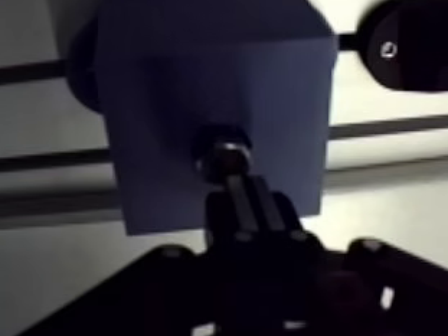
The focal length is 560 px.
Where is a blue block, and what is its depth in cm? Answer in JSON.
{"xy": [219, 48], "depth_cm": 16.3}
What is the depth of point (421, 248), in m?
0.302
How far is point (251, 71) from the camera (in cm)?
16.7
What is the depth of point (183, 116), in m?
0.176
